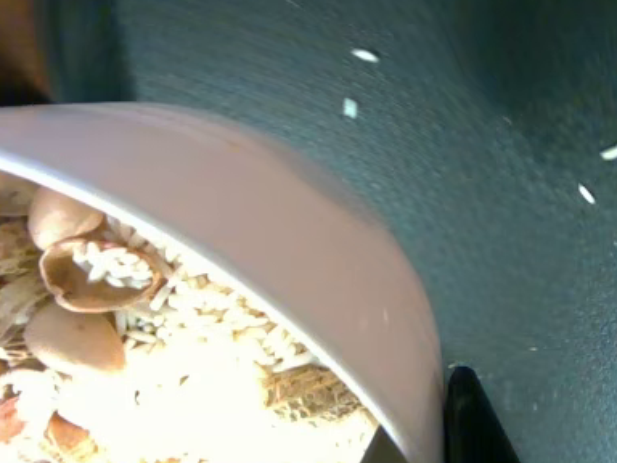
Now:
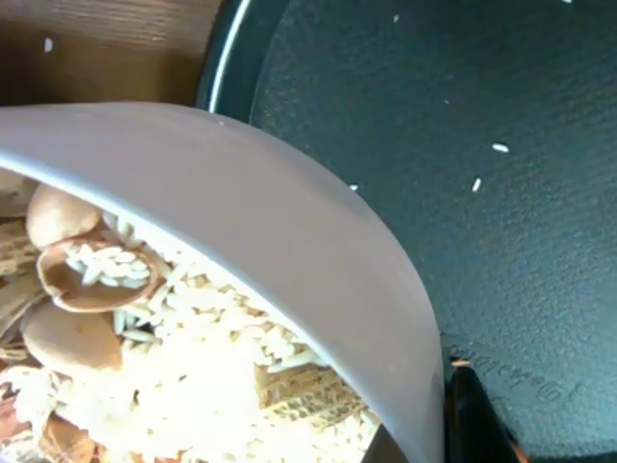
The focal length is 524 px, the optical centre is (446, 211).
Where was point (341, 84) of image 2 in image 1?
out of view
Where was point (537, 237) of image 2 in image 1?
[448, 174]
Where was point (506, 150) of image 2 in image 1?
[378, 53]
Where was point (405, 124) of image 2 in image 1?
[260, 34]
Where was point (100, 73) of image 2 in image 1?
[8, 20]
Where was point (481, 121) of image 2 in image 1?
[338, 18]
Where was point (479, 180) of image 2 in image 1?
[357, 99]
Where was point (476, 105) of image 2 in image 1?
out of view
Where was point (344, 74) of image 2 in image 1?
out of view
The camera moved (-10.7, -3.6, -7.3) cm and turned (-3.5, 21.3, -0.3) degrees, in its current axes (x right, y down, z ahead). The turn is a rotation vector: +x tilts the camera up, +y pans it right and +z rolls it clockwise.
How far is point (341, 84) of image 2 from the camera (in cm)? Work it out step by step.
Match in image 1: out of view, so can't triangulate
Depth ~ 20.3 cm
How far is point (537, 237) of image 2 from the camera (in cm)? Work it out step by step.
Match in image 1: (448, 174)
Lens distortion: small
Corrected for the turn = (448, 174) rotated by (3.5, -21.3, 0.3) degrees = (244, 137)
Shift in x = 244 - 537 = -293 px
Pixels from centre = 244 - 446 = -202 px
Depth = (focal length * move right - pixels from centre * move ahead) / shift = (524 * (-10.7) - (-202) * (-7.3)) / (-293) = (-5606.8 - 1474.6) / (-293) = -7081.4 / (-293) = 24.2 cm
